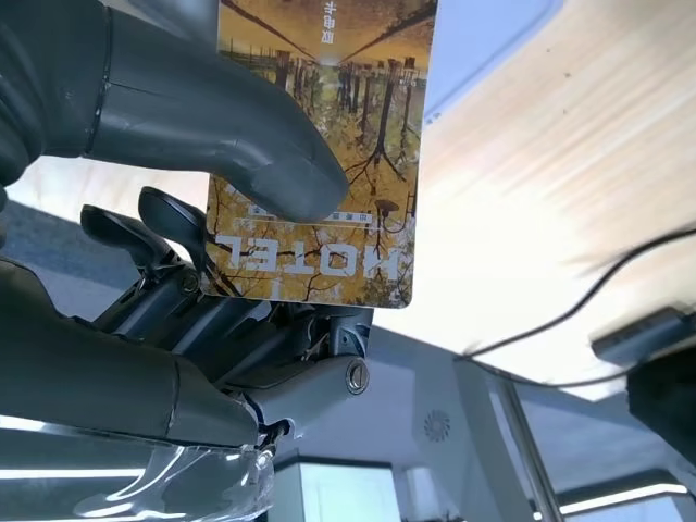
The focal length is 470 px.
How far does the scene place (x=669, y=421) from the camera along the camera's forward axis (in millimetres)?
456

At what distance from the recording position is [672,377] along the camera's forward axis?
45.0 cm

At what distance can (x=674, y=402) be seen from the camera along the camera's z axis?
0.447m

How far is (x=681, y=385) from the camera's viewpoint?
443 millimetres
